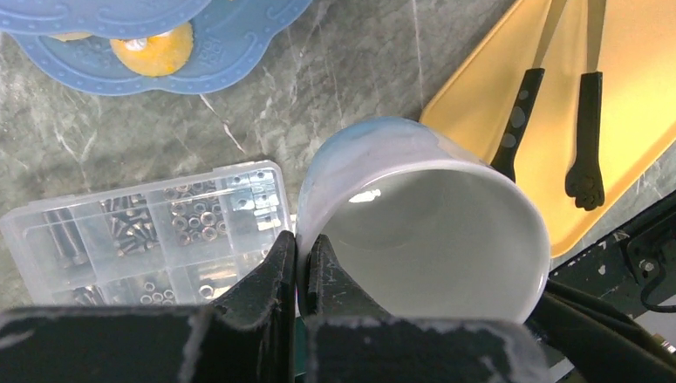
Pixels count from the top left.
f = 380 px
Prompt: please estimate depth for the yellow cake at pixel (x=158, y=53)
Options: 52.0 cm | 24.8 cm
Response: 24.8 cm

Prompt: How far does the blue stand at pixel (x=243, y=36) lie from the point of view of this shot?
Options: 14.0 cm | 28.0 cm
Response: 28.0 cm

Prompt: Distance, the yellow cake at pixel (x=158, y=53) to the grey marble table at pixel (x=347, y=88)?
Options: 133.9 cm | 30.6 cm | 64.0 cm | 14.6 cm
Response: 14.6 cm

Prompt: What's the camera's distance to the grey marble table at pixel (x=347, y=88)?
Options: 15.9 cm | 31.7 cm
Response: 31.7 cm

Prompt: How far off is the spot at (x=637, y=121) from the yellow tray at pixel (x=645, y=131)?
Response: 1.6 cm.

